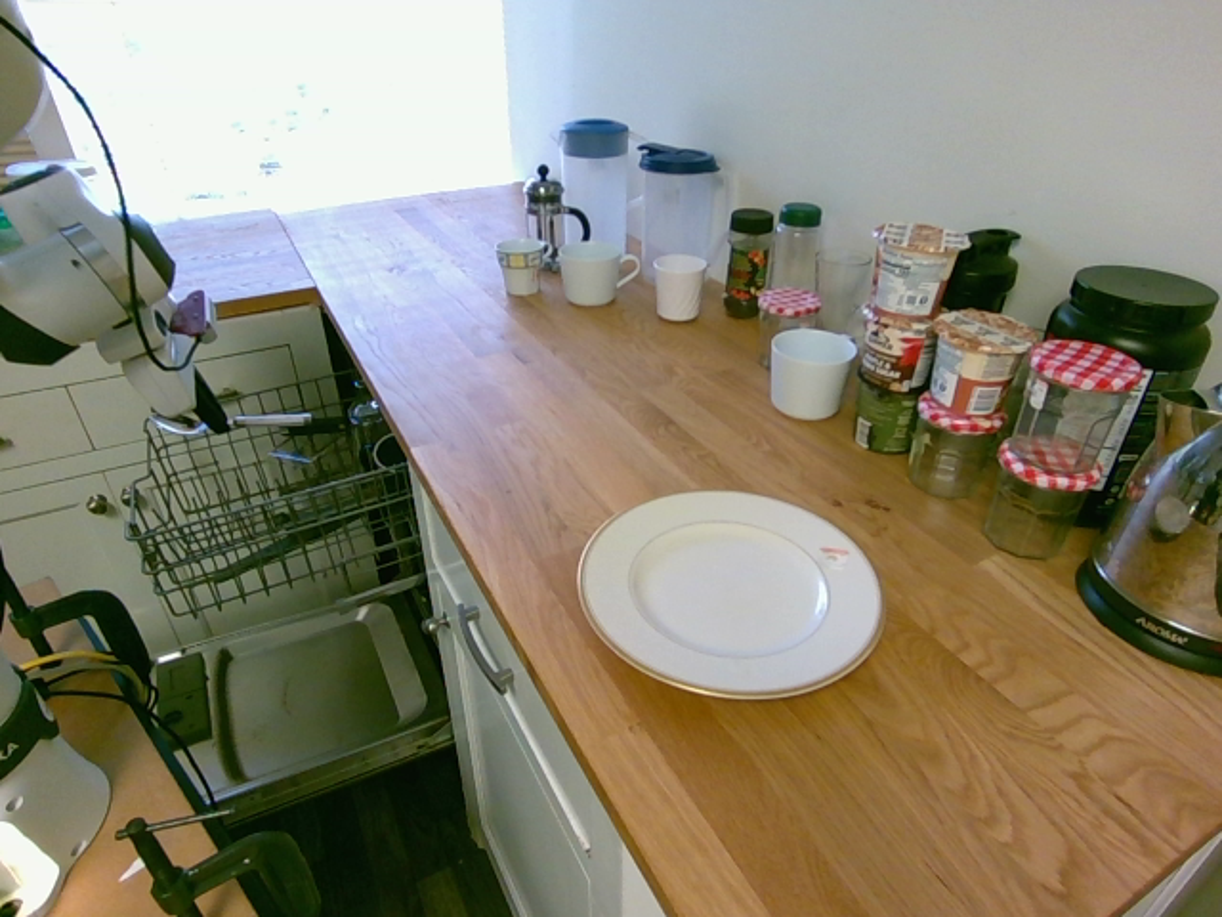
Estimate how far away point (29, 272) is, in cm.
68.0
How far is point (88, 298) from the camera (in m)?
0.705
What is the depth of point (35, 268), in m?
0.682
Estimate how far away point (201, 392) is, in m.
0.931
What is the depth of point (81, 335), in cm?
72.6
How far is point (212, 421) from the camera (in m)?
0.971
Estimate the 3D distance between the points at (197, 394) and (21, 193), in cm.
28.2
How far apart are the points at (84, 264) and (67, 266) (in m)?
0.014
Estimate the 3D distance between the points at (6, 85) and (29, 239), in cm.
25.5
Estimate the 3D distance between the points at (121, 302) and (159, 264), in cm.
5.3
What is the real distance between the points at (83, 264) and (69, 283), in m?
0.022
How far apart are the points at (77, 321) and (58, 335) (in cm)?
2.1
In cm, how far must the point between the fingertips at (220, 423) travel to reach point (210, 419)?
2.2
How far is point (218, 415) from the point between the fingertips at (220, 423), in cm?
2.4
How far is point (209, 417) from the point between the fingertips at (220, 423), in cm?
2.6
